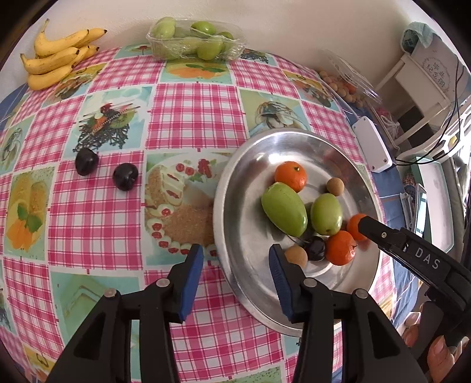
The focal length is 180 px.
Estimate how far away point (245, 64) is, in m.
0.289
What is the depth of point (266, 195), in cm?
17.1
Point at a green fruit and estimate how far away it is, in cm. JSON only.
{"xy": [283, 206], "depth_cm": 16.3}
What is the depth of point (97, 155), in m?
0.147
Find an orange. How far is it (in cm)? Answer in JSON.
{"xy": [290, 173], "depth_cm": 18.0}
